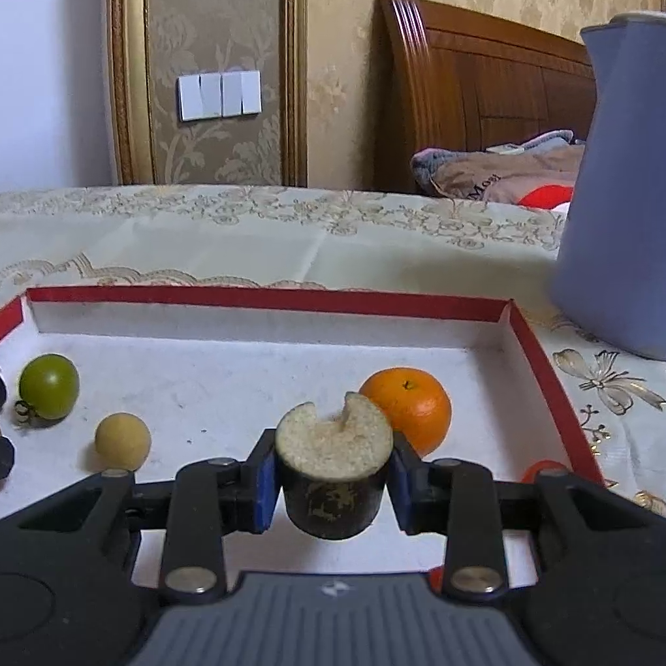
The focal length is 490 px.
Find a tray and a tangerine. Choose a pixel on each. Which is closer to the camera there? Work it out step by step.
Tray: at (211, 365), depth ≈ 27.0 cm
Tangerine: at (411, 398), depth ≈ 19.9 cm
Depths: 19.9 < 27.0
Answer: tangerine
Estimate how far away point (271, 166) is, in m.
1.020
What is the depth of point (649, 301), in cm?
27.7
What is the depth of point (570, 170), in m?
1.109
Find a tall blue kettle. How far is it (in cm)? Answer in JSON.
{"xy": [657, 245], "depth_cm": 26.3}
